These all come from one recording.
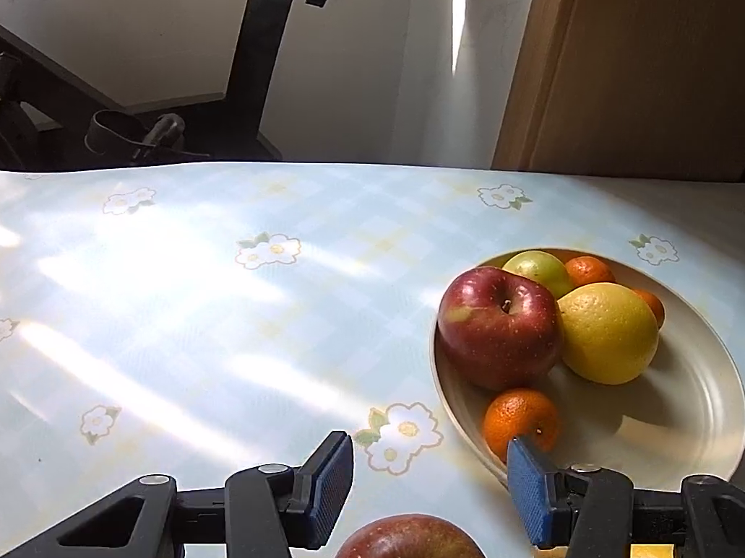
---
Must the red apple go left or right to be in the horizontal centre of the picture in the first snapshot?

left

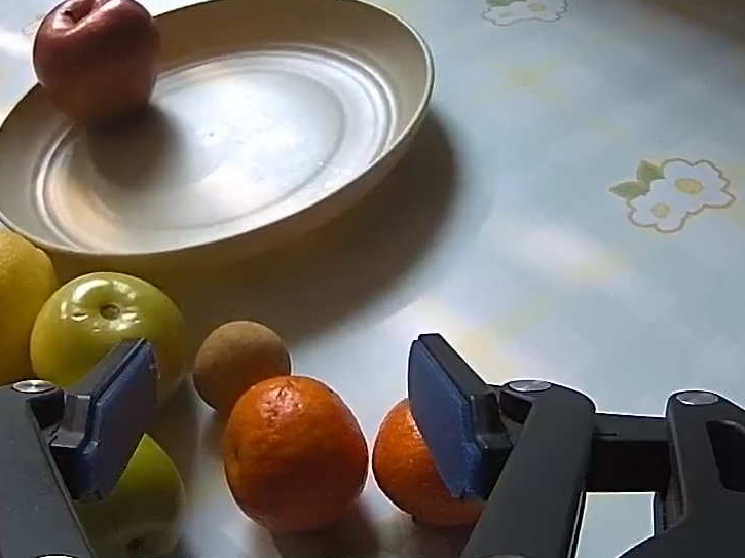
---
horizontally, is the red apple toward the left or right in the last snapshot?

left

